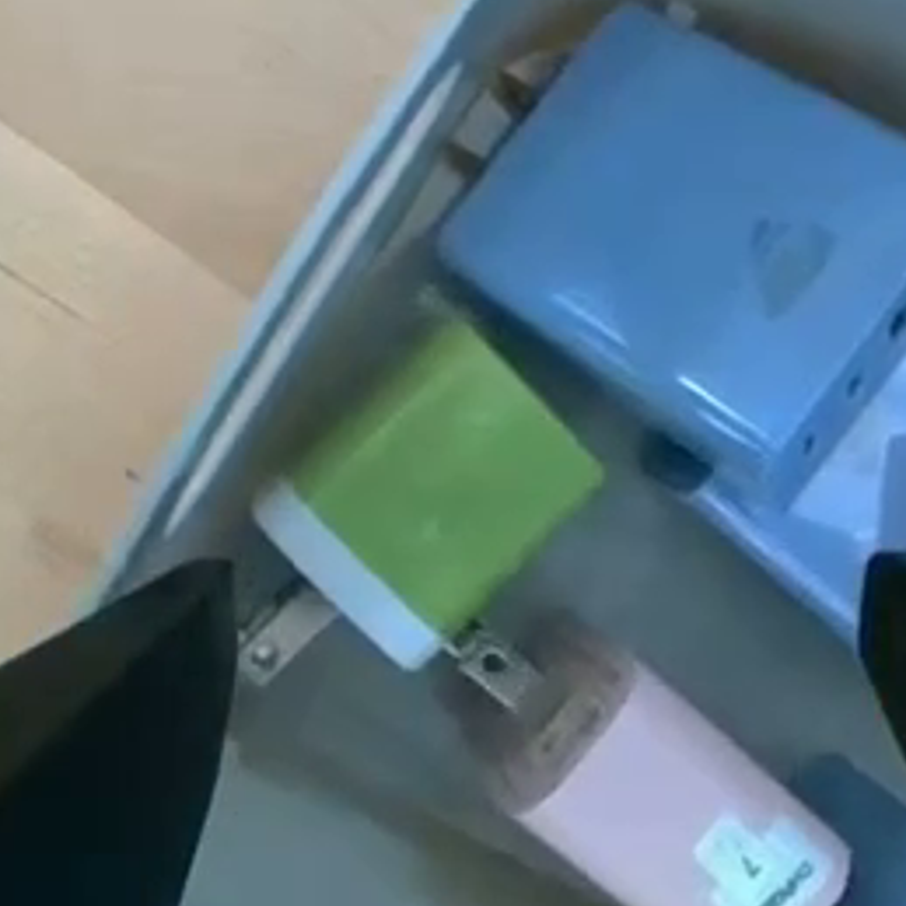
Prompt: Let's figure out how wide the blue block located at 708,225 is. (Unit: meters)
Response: ~0.057 m

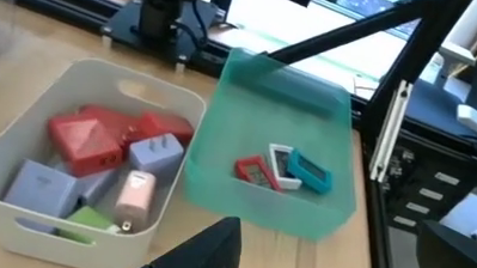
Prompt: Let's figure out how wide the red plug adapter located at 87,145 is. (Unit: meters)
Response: ~0.046 m

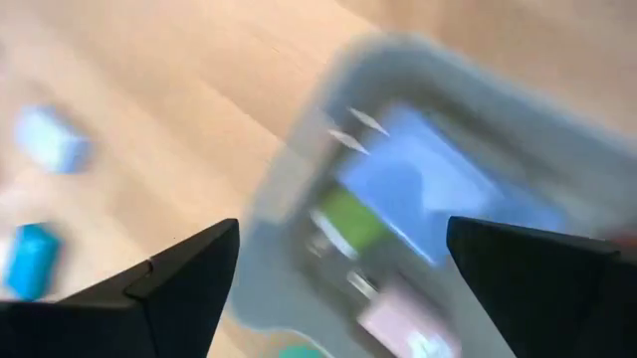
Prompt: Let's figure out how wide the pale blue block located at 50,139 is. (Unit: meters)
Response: ~0.040 m

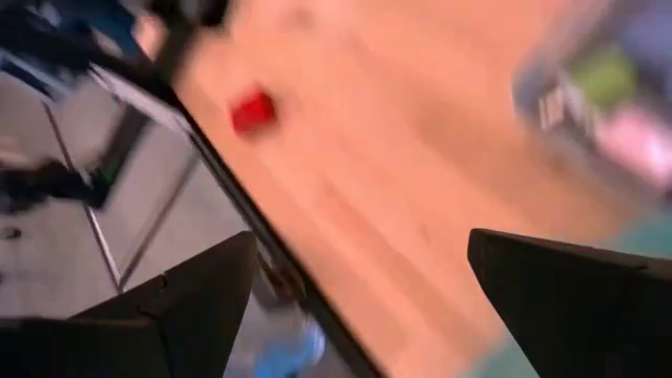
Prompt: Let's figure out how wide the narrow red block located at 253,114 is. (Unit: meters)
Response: ~0.040 m

